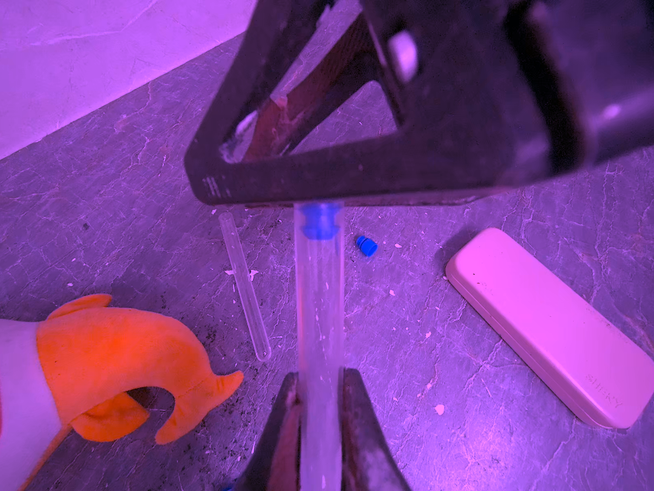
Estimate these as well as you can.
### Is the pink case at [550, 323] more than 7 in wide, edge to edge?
No

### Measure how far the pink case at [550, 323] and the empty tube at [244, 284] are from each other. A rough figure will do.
11 in

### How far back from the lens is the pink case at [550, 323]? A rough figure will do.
9 in

